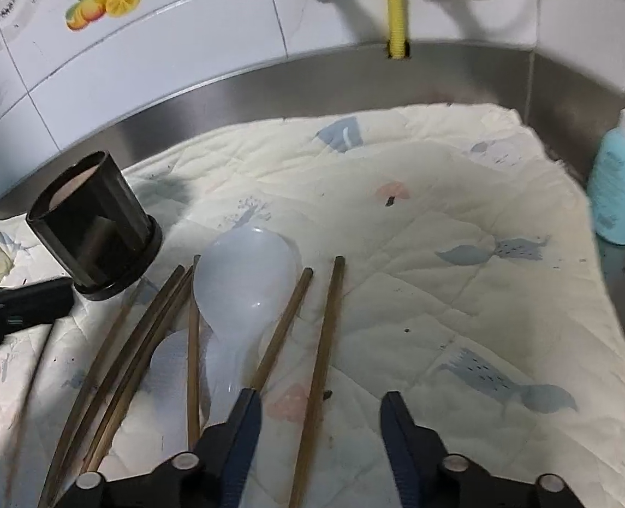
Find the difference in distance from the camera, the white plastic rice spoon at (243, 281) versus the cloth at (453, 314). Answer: About 57 millimetres
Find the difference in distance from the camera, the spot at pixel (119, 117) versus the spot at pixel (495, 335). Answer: About 160 millimetres
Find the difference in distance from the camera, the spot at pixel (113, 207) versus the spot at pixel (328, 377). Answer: About 72 millimetres
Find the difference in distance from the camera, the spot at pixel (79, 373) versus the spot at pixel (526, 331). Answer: About 49 millimetres
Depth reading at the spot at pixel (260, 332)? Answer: About 218 millimetres
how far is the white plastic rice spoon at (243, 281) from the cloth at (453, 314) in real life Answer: About 155 millimetres
